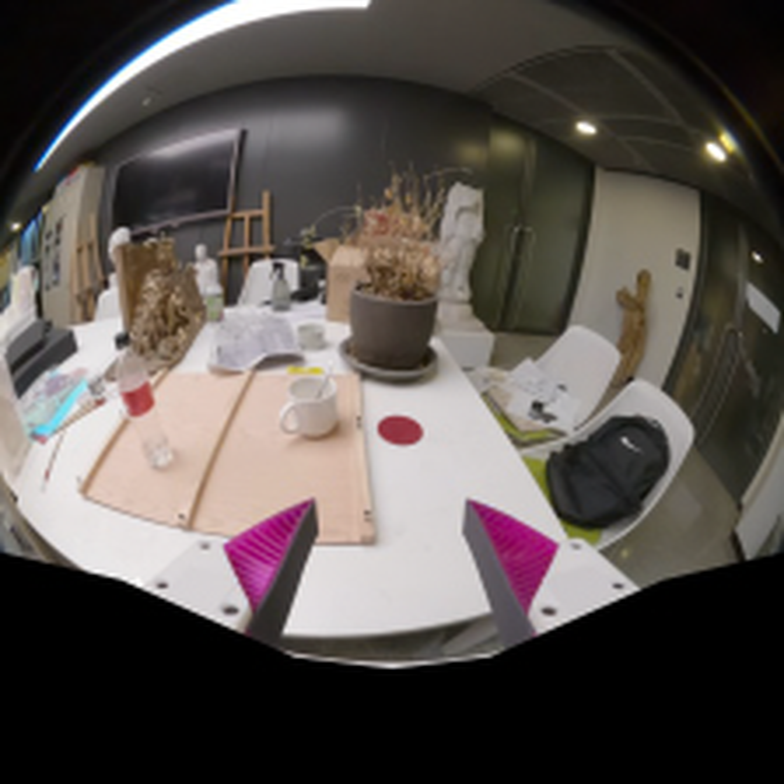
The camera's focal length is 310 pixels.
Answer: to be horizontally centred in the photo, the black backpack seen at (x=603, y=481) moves left.
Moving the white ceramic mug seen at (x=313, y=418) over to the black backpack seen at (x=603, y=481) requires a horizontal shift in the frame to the right.
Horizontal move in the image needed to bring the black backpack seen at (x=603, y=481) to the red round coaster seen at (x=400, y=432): left.
